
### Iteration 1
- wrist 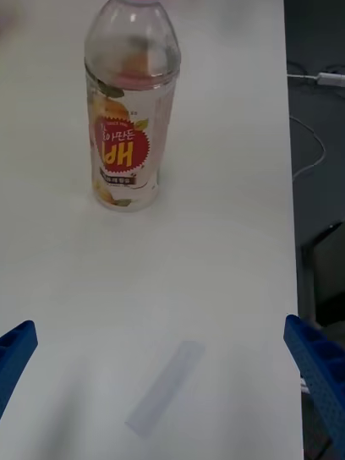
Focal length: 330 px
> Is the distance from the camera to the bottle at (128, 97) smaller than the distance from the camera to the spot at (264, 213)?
yes

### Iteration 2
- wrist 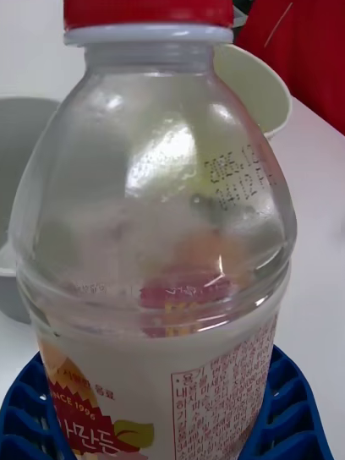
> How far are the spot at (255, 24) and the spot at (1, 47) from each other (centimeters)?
roughly 67.6 cm
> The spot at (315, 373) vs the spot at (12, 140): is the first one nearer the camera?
no
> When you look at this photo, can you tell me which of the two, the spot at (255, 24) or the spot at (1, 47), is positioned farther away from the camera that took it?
the spot at (255, 24)

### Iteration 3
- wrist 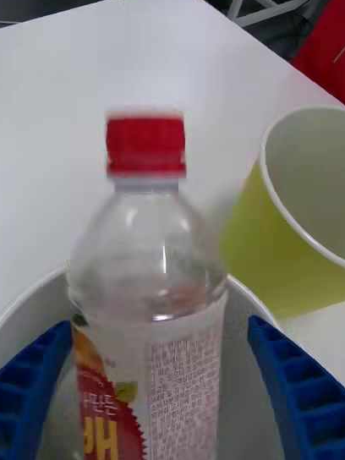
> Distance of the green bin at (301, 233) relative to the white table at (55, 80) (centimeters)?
roughly 56.7 cm
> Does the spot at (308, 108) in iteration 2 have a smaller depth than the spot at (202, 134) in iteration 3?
no
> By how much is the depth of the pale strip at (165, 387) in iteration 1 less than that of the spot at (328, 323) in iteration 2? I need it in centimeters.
29.7 cm
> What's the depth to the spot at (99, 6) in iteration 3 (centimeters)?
roughly 77.9 cm
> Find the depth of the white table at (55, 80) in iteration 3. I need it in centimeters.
roughly 62.9 cm
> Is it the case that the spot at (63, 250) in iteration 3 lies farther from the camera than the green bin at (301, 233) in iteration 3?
yes
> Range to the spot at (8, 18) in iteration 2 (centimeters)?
roughly 77.7 cm
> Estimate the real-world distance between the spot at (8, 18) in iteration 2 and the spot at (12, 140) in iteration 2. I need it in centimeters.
roughly 61.4 cm
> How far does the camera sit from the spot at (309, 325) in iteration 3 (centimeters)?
roughly 48.1 cm
